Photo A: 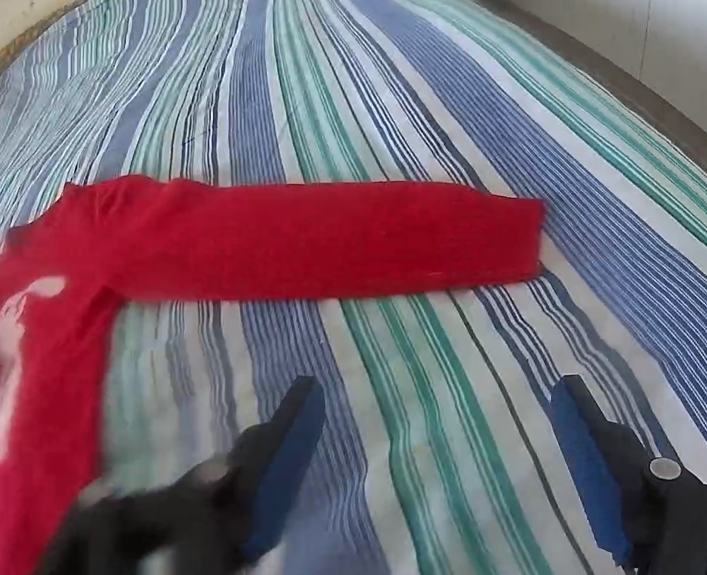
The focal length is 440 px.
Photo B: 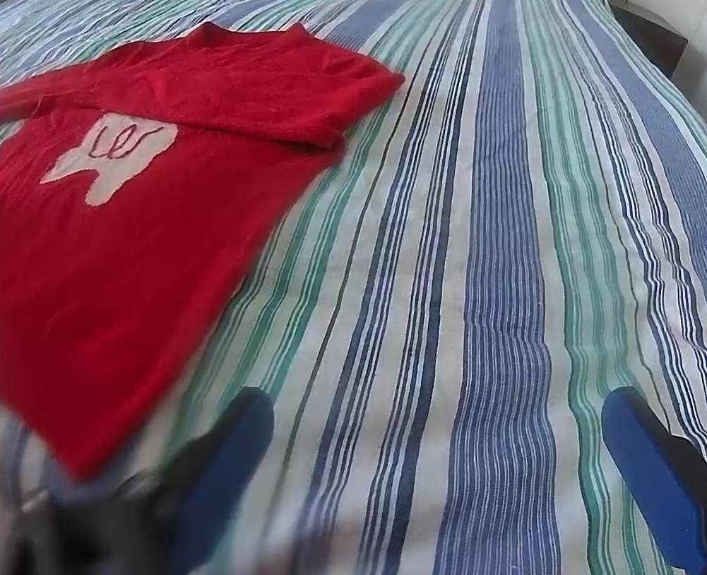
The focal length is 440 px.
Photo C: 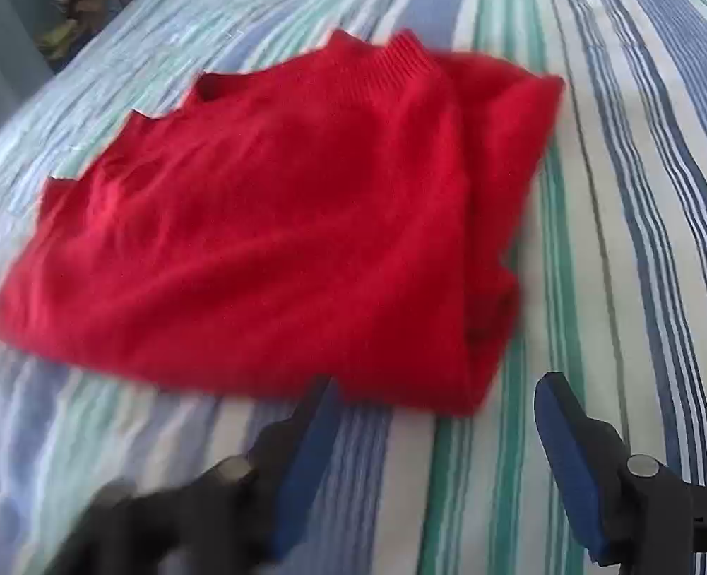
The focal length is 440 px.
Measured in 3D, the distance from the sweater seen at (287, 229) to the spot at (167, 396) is 0.09 metres.
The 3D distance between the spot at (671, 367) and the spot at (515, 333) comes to 0.06 metres.
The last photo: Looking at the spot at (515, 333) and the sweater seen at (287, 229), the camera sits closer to the spot at (515, 333).
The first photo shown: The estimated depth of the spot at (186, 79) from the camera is 0.61 metres.
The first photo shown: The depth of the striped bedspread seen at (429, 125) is 0.34 metres.
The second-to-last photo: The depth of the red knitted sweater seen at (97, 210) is 0.27 metres.
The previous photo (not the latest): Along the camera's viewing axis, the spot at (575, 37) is 0.63 metres out.
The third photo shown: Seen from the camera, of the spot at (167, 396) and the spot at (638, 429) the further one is the spot at (167, 396).
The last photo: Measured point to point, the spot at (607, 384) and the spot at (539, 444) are 0.03 metres apart.
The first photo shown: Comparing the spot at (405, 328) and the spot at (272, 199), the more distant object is the spot at (272, 199).
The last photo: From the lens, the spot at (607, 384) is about 0.12 metres away.
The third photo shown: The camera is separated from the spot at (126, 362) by 0.18 metres.
